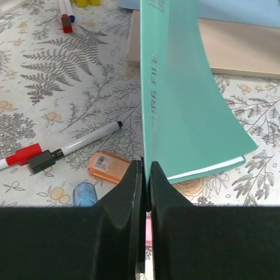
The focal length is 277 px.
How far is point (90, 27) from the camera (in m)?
0.411
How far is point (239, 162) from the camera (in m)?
0.299
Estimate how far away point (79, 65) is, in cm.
36.4
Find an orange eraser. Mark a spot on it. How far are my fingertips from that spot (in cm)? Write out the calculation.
Where the fingertips would meet: at (147, 164), depth ≈ 14.9 cm
Orange eraser: at (107, 166), depth ≈ 27.0 cm
Forward = object depth − fingertip depth = 27.0 − 14.9 = 12.1 cm
Right of the fingertips ≈ -4.0 cm
Down from the fingertips ≈ 1.8 cm
Straight-line distance = √(forward² + right² + down²) = √(12.1² + (-4.0)² + 1.8²) = 12.9 cm
